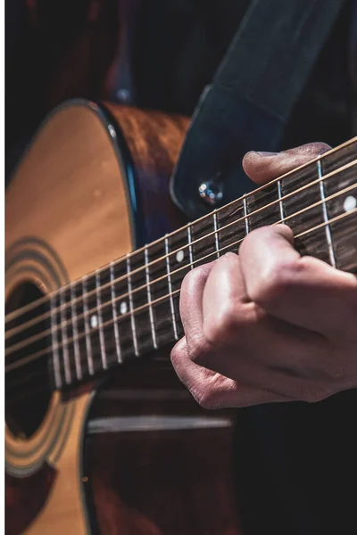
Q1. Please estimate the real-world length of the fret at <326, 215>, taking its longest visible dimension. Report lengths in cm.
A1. 4.3

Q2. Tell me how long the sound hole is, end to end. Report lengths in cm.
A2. 10.0

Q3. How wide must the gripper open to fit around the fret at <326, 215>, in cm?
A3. 0.2

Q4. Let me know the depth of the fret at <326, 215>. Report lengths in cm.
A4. 43.8

